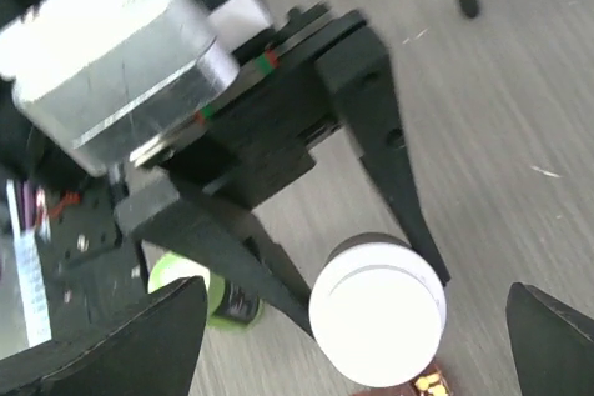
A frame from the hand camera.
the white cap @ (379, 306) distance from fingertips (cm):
3
